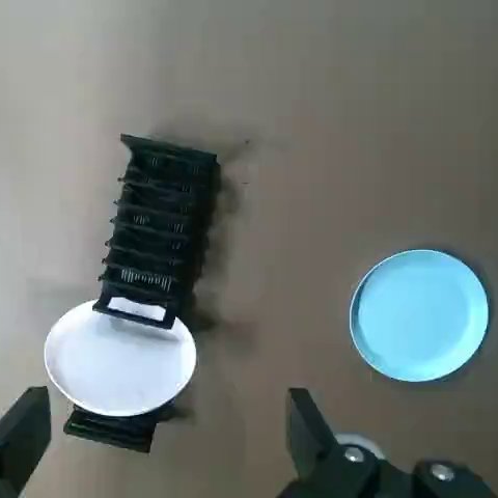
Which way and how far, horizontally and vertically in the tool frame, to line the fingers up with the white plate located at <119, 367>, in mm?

To center the white plate located at <119, 367> on the tool axis, the gripper moves 83 mm to the left and 129 mm down.

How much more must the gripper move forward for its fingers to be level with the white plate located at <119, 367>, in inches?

The gripper's remaining advance to be level with the white plate located at <119, 367> is 12.9 in.

